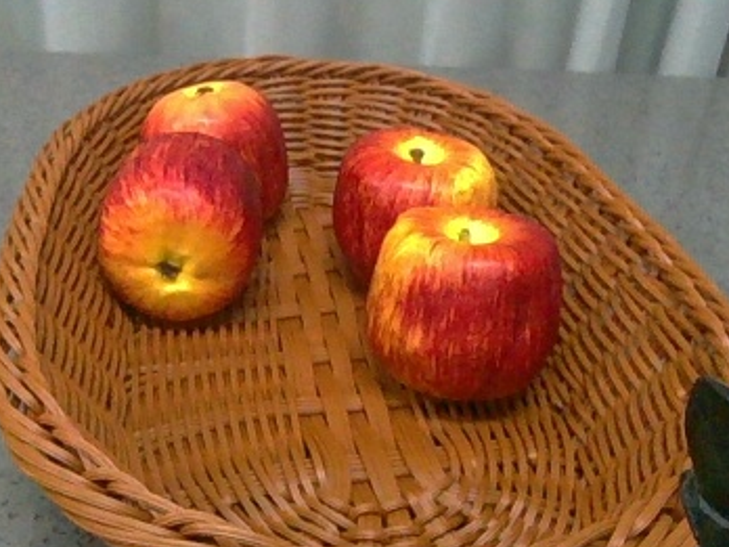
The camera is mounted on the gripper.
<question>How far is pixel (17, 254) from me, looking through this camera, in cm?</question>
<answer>It's about 27.6 cm away.</answer>
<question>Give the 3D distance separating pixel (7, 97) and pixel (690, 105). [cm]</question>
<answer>Just about 49.1 cm.</answer>
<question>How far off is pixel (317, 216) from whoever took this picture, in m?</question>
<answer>That's 0.421 m.</answer>
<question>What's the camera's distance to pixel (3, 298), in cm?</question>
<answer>Maybe 25.6 cm.</answer>
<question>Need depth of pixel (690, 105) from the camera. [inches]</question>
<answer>Approximately 25.2 in.</answer>
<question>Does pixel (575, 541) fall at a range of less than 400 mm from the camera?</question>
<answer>yep</answer>
